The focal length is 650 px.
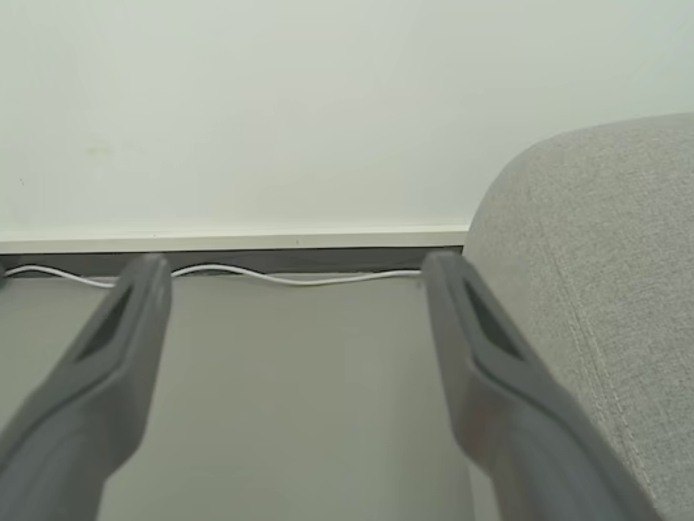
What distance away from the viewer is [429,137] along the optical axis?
2.453 ft

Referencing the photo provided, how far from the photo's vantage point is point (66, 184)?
2.704ft

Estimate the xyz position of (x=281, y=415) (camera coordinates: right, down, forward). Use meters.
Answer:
(-0.070, 0.164, 0.691)

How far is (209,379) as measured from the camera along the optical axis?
2.415 feet

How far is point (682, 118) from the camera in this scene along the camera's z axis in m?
0.461

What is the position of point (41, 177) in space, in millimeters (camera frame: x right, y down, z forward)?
(-408, -110, 818)

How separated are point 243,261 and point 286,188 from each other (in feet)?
0.425

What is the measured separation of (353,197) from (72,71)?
0.372 metres

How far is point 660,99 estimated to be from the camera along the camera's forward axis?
70.2 centimetres

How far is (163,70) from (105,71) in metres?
0.071

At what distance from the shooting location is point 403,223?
0.823 m

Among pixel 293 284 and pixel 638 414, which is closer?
pixel 638 414

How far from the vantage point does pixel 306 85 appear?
0.719m

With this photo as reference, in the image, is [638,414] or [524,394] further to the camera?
[638,414]

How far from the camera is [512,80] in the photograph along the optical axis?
2.305 feet

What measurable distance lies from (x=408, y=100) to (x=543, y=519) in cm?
68.5

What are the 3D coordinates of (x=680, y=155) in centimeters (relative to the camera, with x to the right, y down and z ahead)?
(19.8, -6.3, 40.2)

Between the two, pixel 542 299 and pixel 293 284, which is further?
pixel 293 284

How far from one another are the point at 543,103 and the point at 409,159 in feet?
0.516

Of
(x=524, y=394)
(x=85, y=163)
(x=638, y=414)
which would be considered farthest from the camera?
(x=85, y=163)

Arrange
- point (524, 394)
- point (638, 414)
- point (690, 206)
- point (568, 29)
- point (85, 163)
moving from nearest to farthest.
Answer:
point (524, 394) < point (638, 414) < point (690, 206) < point (568, 29) < point (85, 163)

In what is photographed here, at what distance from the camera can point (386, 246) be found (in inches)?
32.63

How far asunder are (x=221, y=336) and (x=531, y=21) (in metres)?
0.498
